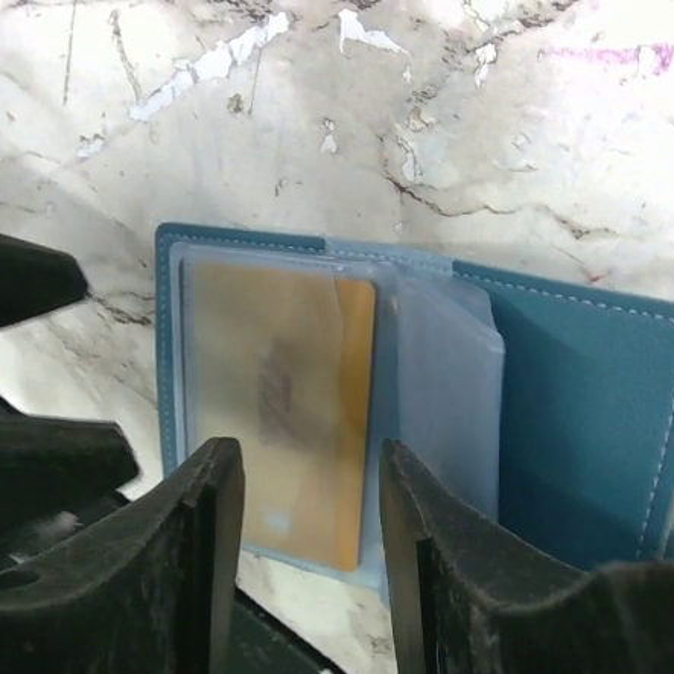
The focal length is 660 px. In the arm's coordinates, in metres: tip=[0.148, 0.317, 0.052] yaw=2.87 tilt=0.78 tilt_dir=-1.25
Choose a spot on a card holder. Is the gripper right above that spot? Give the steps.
Card holder: pixel (588, 413)
Going straight down, the gripper lands at: (366, 416)
Offset right in the image ≈ 0.057 m
Offset up in the image ≈ 0.016 m
Image right, in the arm's axes = (cos(yaw), sin(yaw)) = (cos(2.87), sin(2.87)) = (-0.963, 0.268)
Image up, in the arm's axes = (-sin(yaw), cos(yaw)) = (-0.268, -0.963)
Move = offset right * image right + offset up * image up = 0.057 * (-0.963, 0.268) + 0.016 * (-0.268, -0.963) = (-0.059, 0.000) m
Goal = tip + move = (0.148, 0.317) + (-0.059, 0.000) = (0.089, 0.317) m
Length of the move = sqrt((-0.059)^2 + 0.000^2) = 0.059 m
Lined up (within 0.02 m)? 0.059 >= 0.02, so no
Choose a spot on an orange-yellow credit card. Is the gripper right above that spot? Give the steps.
Orange-yellow credit card: pixel (282, 382)
Going straight down, the gripper lands at: (366, 416)
Offset right in the image ≈ -0.025 m
Offset up in the image ≈ 0.007 m
Image right, in the arm's axes = (cos(yaw), sin(yaw)) = (cos(2.87), sin(2.87)) = (-0.963, 0.268)
Image up, in the arm's axes = (-sin(yaw), cos(yaw)) = (-0.268, -0.963)
Move = offset right * image right + offset up * image up = -0.025 * (-0.963, 0.268) + 0.007 * (-0.268, -0.963) = (0.022, -0.013) m
Goal = tip + move = (0.148, 0.317) + (0.022, -0.013) = (0.170, 0.304) m
Length of the move = sqrt(0.022^2 + (-0.013)^2) = 0.026 m
Lined up (within 0.02 m)? 0.026 >= 0.02, so no
